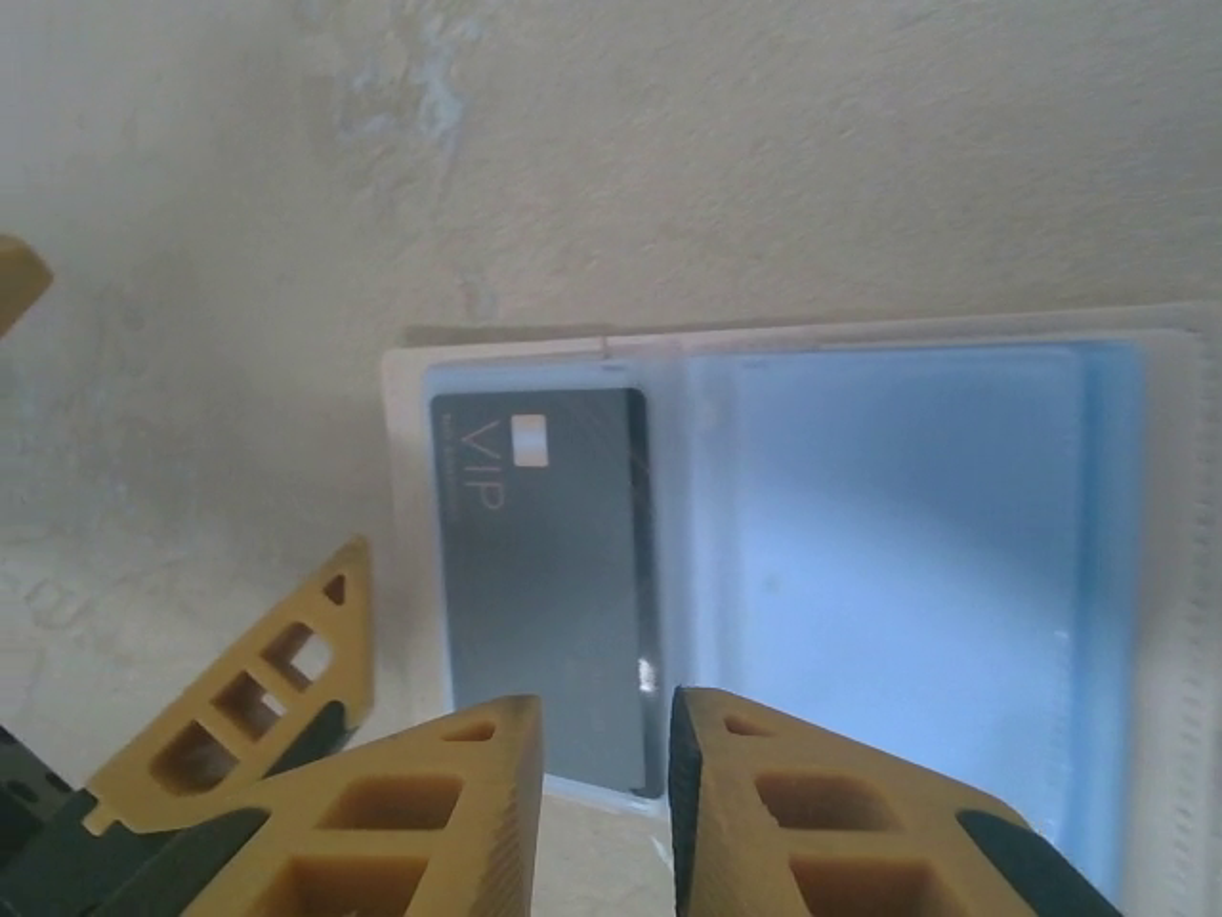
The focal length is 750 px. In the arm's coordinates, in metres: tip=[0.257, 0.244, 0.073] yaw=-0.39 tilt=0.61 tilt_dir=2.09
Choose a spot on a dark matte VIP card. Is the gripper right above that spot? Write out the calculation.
Dark matte VIP card: at (545, 595)
Going straight down, the gripper lands at: (759, 605)
Offset right in the picture ~ -0.049 m
Offset up in the picture ~ -0.006 m
Picture right, in the arm's axes = (cos(yaw), sin(yaw)) = (cos(-0.39), sin(-0.39)) = (0.925, -0.380)
Picture up, in the arm's axes = (-sin(yaw), cos(yaw)) = (0.380, 0.925)
Move = offset right * picture right + offset up * picture up = -0.049 * (0.925, -0.380) + (-0.006) * (0.380, 0.925) = (-0.048, 0.013) m
Goal = tip + move = (0.257, 0.244) + (-0.048, 0.013) = (0.209, 0.257) m
Distance to move = sqrt((-0.048)**2 + 0.013**2) = 0.050 m
Lined up (within 0.02 m)? 0.050 >= 0.02, so no
